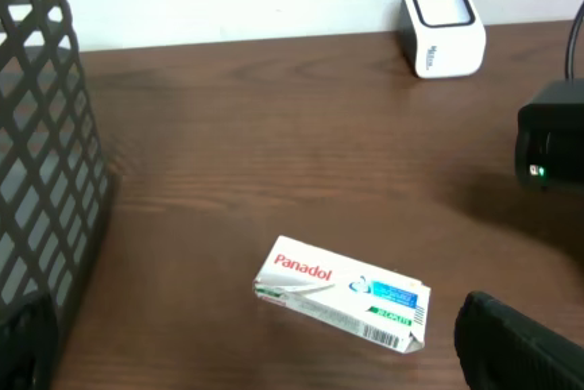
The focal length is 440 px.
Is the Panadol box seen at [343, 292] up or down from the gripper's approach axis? down
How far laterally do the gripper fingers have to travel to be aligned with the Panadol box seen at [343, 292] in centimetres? 6.6 centimetres right
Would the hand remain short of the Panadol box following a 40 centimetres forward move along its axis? no
